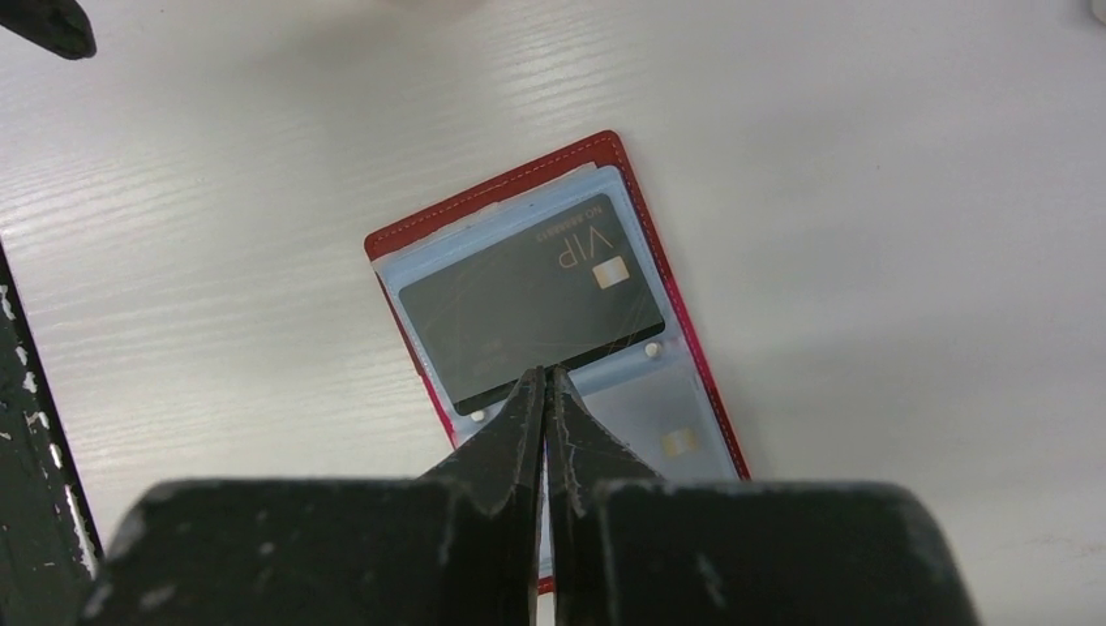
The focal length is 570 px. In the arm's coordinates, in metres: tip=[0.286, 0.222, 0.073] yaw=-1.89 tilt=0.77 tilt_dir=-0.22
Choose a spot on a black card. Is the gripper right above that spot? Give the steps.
Black card: at (527, 313)
Where the gripper would land: (560, 340)
Offset right in the picture ≈ -0.013 m
Offset up in the picture ≈ 0.010 m
Picture right, in the arm's axes = (cos(yaw), sin(yaw)) = (cos(-1.89), sin(-1.89)) = (-0.314, -0.949)
Picture up, in the arm's axes = (-sin(yaw), cos(yaw)) = (0.949, -0.314)
Move = offset right * picture right + offset up * picture up = -0.013 * (-0.314, -0.949) + 0.010 * (0.949, -0.314) = (0.014, 0.009) m
New position = tip + move = (0.286, 0.222) + (0.014, 0.009) = (0.300, 0.231) m
Length of the move = sqrt(0.014^2 + 0.009^2) = 0.017 m
Lined up (within 0.02 m)? 0.017 < 0.02, so yes
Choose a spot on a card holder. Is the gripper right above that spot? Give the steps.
Card holder: at (509, 215)
Where the gripper would land: (560, 340)
Offset right in the picture ≈ -0.019 m
Offset up in the picture ≈ 0.045 m
Picture right, in the arm's axes = (cos(yaw), sin(yaw)) = (cos(-1.89), sin(-1.89)) = (-0.314, -0.949)
Picture up, in the arm's axes = (-sin(yaw), cos(yaw)) = (0.949, -0.314)
Move = offset right * picture right + offset up * picture up = -0.019 * (-0.314, -0.949) + 0.045 * (0.949, -0.314) = (0.049, 0.004) m
New position = tip + move = (0.286, 0.222) + (0.049, 0.004) = (0.335, 0.226) m
Length of the move = sqrt(0.049^2 + 0.004^2) = 0.049 m
Lined up (within 0.02 m)? 0.049 >= 0.02, so no
